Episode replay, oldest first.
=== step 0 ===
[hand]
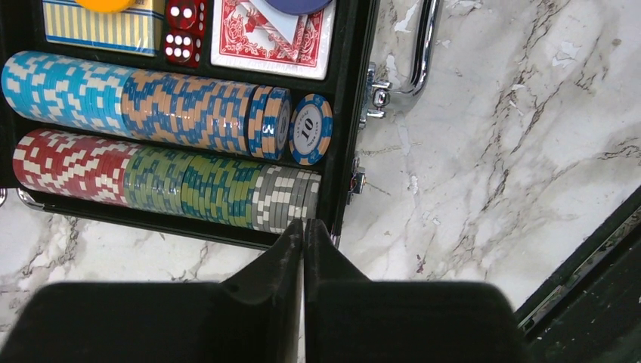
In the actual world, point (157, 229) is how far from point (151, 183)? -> 1.4 in.
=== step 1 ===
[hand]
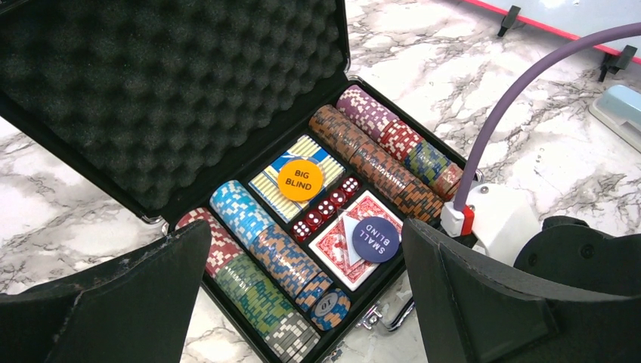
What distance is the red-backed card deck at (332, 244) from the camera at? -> 13.4 in.
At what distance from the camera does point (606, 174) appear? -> 15.9 in.
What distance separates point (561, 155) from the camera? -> 16.3 in.
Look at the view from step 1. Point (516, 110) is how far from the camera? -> 17.3 in.
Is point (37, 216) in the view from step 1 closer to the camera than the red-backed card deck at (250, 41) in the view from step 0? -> No.
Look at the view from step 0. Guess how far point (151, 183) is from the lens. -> 7.1 in.
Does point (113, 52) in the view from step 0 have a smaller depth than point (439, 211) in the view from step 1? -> Yes.
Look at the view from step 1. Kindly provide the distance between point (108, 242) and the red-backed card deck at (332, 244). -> 10.0 in.
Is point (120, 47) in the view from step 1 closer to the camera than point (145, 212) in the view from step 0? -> No.
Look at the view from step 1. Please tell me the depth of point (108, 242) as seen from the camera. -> 14.4 in.
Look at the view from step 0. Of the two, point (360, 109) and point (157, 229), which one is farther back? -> Point (157, 229).
